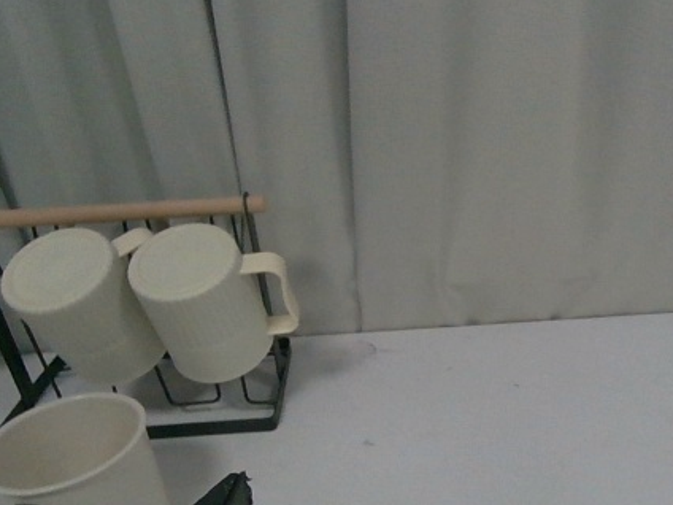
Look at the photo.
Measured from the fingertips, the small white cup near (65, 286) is 412 mm away.
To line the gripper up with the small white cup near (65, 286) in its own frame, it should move 254 mm left and 113 mm down.
